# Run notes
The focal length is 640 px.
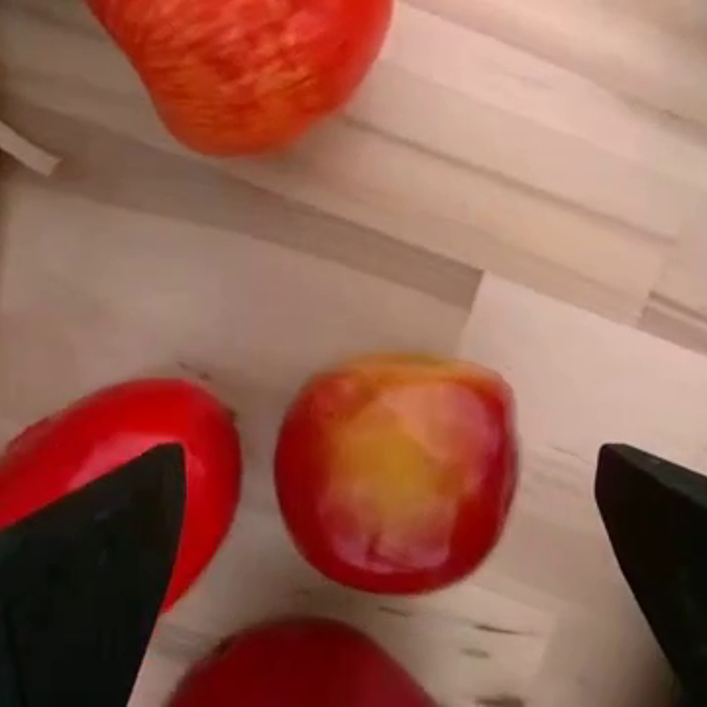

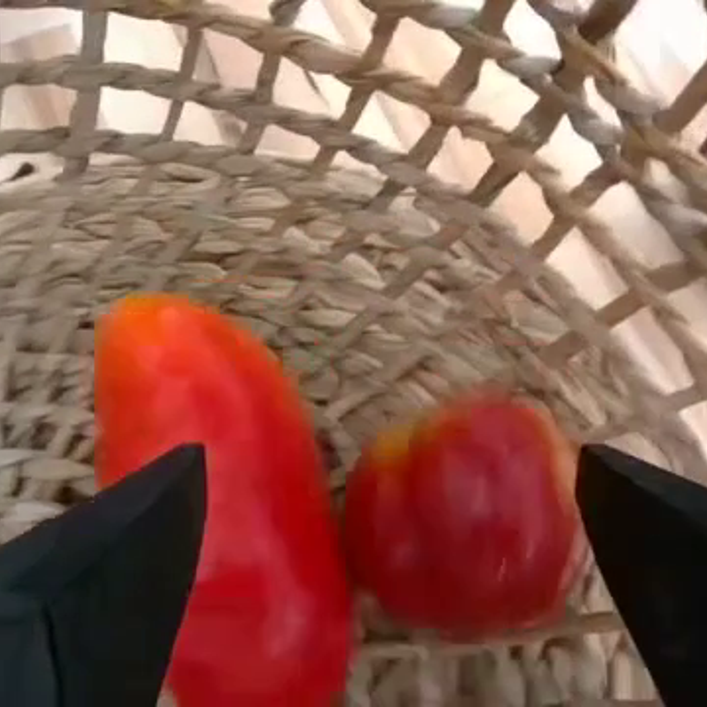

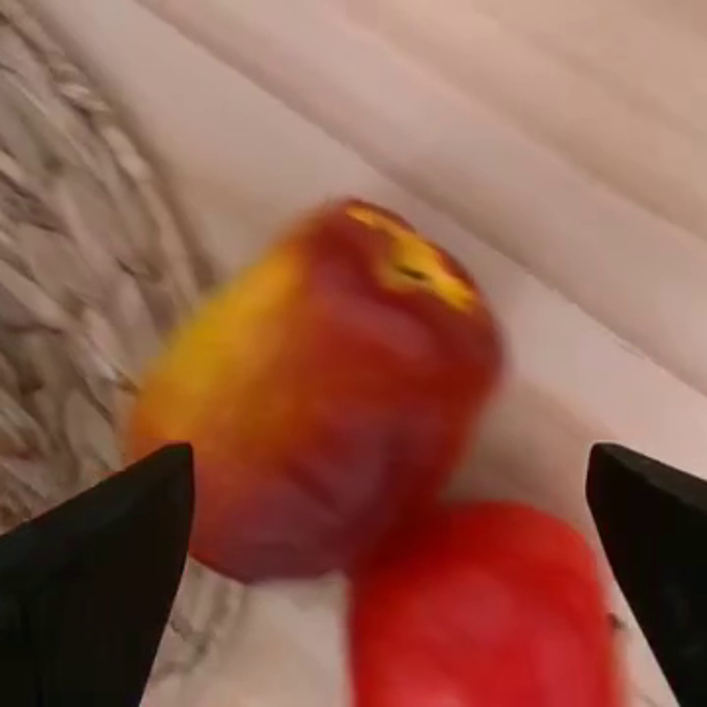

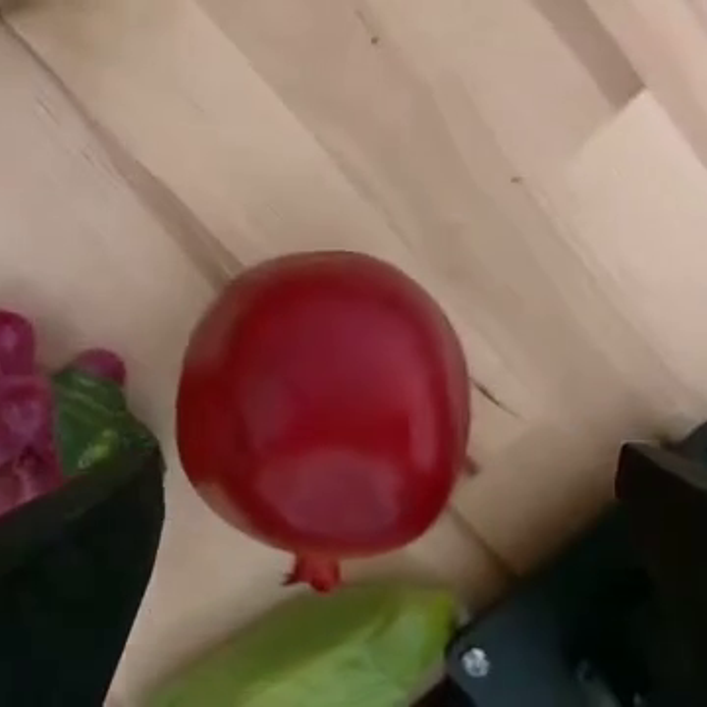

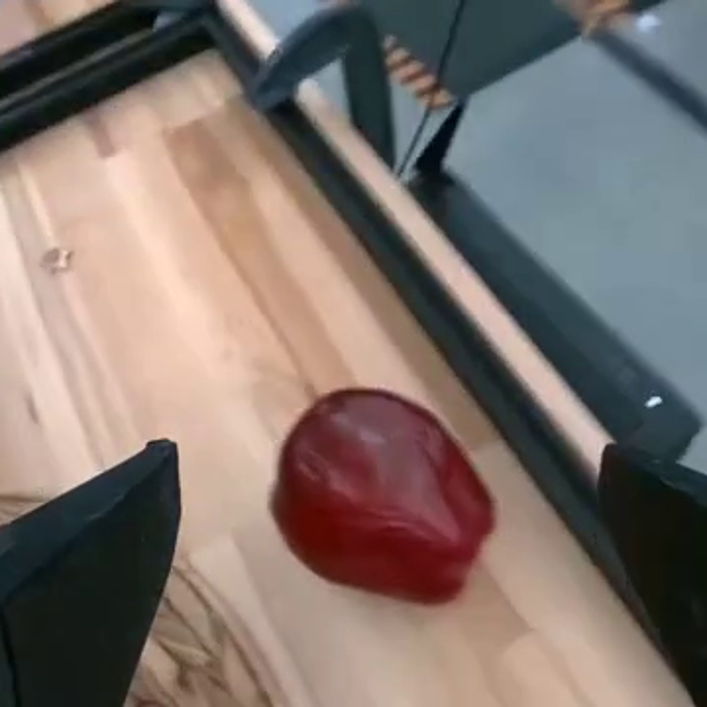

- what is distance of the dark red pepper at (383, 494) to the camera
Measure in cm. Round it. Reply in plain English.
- It's 22 centimeters away.
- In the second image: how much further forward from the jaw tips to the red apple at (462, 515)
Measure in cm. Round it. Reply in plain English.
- 3 centimeters in the pointing direction.
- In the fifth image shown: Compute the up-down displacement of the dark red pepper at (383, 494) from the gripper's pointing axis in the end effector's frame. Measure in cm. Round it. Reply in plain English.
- The dark red pepper at (383, 494) is 7 centimeters down.
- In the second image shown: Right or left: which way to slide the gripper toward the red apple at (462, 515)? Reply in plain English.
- Looks like right.
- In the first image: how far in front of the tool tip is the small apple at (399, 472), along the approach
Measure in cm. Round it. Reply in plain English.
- 2 centimeters along the approach axis.
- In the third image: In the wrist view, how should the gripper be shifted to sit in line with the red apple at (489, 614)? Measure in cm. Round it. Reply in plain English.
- Just 2 centimeters to the right and 4 centimeters down.
